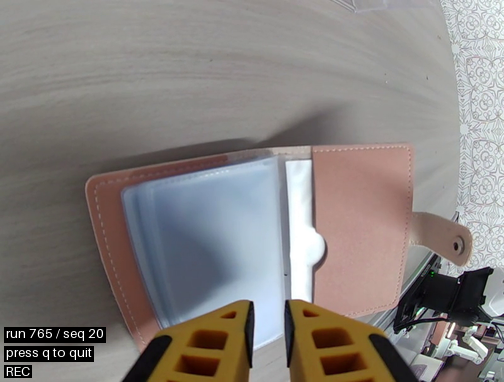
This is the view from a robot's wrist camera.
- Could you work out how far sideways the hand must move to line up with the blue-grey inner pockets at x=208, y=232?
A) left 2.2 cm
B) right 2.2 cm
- A
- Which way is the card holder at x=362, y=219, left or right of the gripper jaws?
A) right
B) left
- A
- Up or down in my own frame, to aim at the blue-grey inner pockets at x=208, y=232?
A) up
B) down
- A
